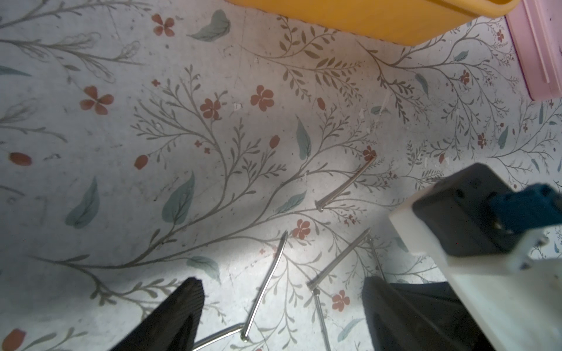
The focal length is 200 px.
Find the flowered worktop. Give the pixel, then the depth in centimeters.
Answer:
(152,121), 11.4 centimeters

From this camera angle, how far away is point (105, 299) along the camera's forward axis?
0.11 meters

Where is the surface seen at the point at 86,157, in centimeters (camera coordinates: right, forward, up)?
(-10.3, 10.4, 0.9)

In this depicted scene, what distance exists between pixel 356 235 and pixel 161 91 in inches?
6.89

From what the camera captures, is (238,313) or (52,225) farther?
(238,313)

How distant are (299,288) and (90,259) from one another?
0.434ft

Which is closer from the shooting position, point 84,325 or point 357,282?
point 84,325

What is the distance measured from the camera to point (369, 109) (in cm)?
17.2

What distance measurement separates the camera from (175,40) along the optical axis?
0.383 feet

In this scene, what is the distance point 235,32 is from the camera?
0.13 metres

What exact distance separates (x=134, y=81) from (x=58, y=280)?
0.11m

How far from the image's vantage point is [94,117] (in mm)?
105

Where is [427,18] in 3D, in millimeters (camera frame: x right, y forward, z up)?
(102, 137, 103)

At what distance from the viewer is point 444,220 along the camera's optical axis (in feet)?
0.30

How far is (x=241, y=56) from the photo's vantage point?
0.430 feet

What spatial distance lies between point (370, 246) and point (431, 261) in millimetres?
90

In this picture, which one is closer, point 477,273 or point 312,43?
point 477,273

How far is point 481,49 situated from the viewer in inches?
9.02
